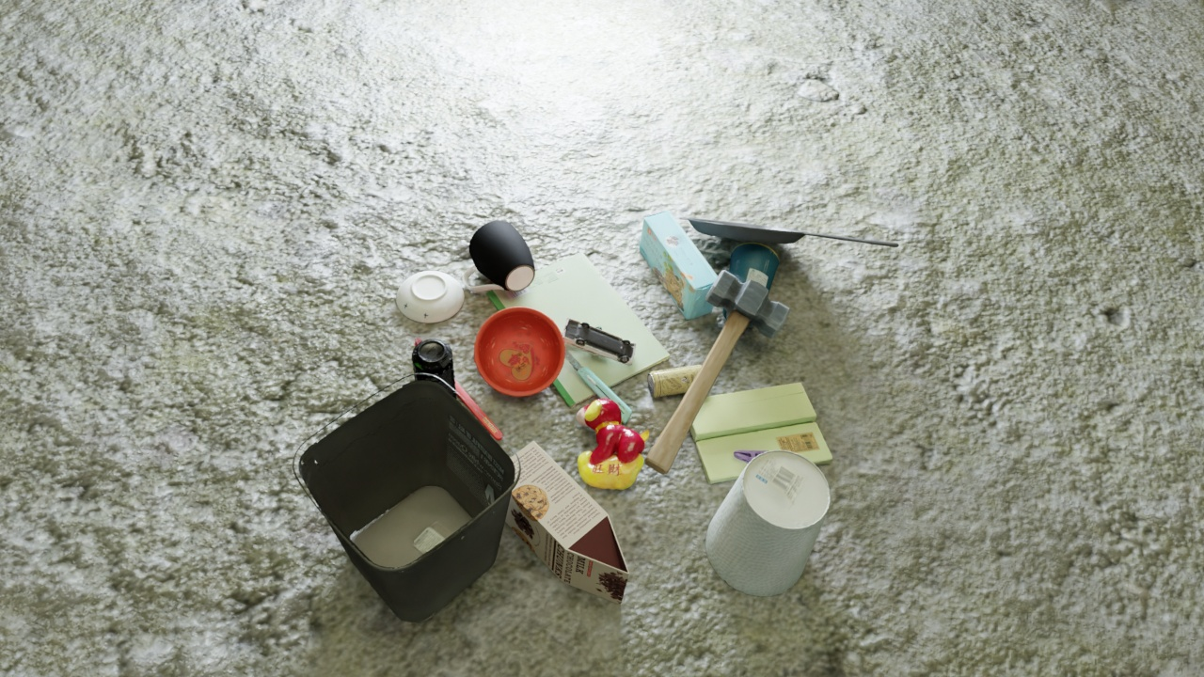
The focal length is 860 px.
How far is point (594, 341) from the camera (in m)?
1.259
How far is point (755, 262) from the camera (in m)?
1.328
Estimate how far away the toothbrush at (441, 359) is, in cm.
123.6
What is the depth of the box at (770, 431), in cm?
122.8
